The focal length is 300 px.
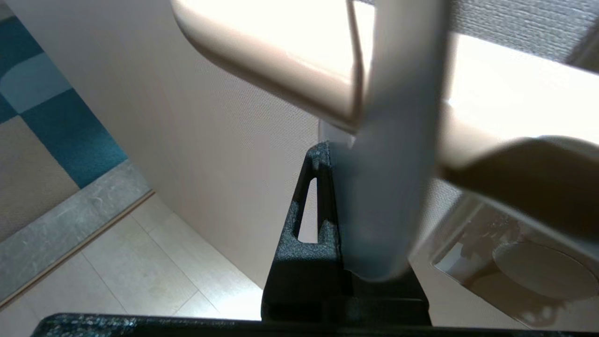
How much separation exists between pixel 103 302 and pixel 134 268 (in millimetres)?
134

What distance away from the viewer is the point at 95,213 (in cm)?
119.8

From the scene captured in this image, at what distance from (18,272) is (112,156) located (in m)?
0.550

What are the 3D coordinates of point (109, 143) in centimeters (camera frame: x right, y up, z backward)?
(-91.4, 12.1, -143.9)

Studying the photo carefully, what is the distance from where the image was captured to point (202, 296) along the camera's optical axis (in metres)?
1.004

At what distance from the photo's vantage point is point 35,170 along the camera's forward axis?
1.366 meters

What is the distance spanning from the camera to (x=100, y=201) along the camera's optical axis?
4.043 feet

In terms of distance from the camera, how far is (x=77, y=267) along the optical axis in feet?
3.533

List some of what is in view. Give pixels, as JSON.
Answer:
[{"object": "door handle", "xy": [271, 61]}, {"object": "sign", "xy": [388, 201]}]

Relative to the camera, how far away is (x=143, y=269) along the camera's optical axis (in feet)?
3.497

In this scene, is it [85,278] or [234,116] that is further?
[85,278]

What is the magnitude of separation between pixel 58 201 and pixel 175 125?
4.060 ft

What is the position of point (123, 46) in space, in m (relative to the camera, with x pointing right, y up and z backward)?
(-0.189, 0.130, -0.321)

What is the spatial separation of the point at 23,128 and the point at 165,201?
1083mm

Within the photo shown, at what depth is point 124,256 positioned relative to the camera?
109.9cm

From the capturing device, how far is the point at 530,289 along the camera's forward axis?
0.444 ft

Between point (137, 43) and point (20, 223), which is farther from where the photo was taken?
point (20, 223)

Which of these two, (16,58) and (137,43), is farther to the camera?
(16,58)
